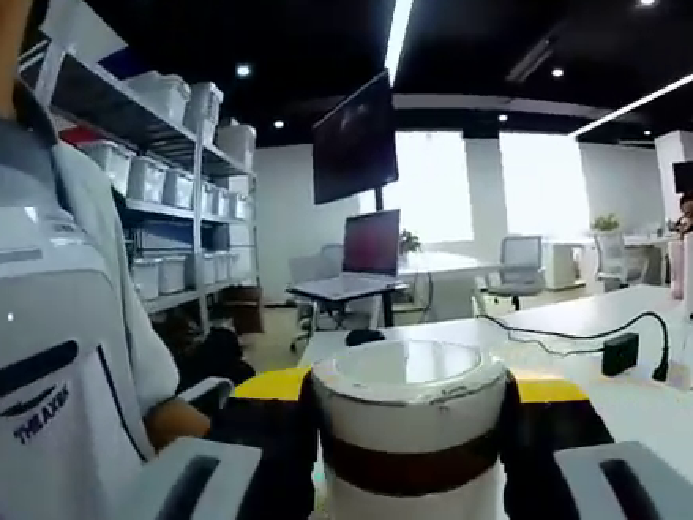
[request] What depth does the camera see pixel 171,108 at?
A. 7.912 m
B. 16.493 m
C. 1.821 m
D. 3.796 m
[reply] C. 1.821 m
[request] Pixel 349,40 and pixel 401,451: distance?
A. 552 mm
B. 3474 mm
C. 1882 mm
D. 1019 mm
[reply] B. 3474 mm
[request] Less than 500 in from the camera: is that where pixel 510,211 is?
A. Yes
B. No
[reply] A. Yes
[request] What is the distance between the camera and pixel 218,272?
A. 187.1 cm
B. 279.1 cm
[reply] B. 279.1 cm
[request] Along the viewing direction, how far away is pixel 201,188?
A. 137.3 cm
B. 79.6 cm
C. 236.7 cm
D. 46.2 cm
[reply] C. 236.7 cm
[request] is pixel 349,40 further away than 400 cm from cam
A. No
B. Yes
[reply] A. No
